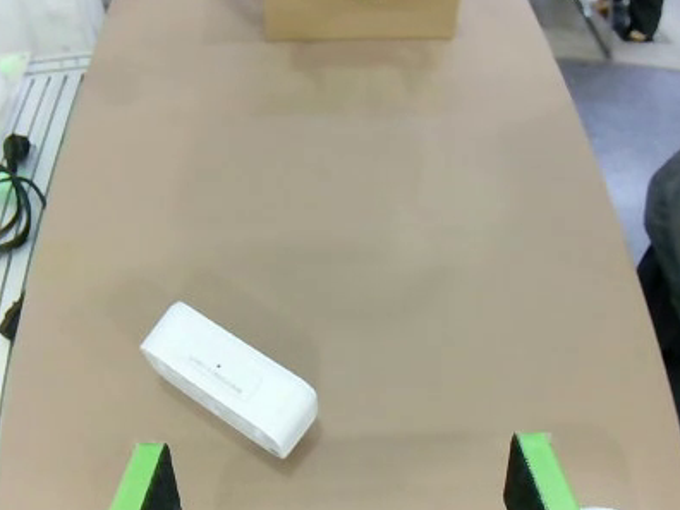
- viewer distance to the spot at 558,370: 0.520 m
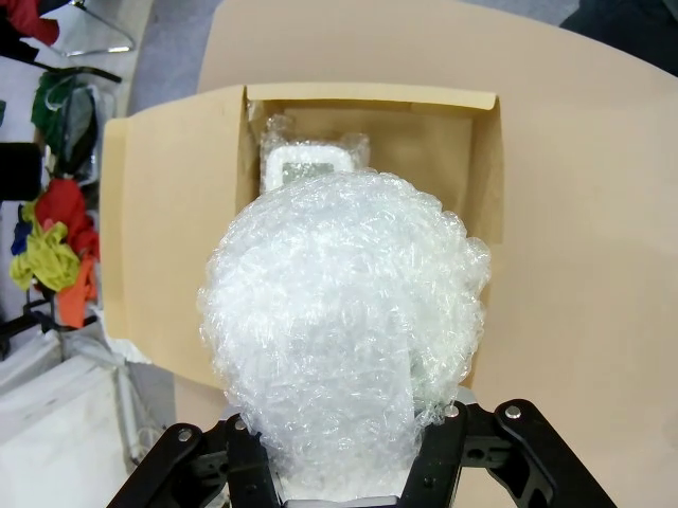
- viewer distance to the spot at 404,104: 0.264 m
